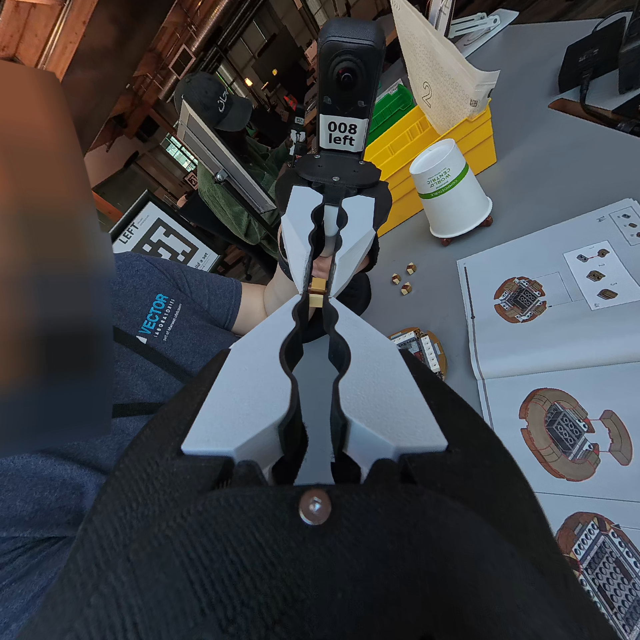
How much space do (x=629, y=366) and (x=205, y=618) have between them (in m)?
0.327

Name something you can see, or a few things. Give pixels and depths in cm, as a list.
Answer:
- grey table (540, 180): 38.5 cm
- upturned paper cup (450, 194): 36.6 cm

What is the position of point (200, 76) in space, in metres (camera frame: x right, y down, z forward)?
(-0.325, -0.662, 0.729)

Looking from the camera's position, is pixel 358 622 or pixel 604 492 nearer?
pixel 358 622

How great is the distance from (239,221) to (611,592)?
48.77 inches

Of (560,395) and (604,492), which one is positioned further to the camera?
(560,395)

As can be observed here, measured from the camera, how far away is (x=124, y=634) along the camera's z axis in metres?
0.037

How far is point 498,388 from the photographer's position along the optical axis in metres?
0.272

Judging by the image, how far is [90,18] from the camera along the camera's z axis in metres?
3.542

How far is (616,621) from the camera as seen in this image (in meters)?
0.164

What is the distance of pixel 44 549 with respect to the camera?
8.98 inches

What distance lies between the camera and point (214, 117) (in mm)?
732

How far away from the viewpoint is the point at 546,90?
48.6 centimetres

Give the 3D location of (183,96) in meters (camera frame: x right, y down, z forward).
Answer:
(-0.310, -0.506, 0.608)

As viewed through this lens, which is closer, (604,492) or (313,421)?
(604,492)

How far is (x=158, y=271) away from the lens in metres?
0.421

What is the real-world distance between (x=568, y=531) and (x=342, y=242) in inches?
10.37

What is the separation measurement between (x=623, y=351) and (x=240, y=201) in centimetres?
86.8
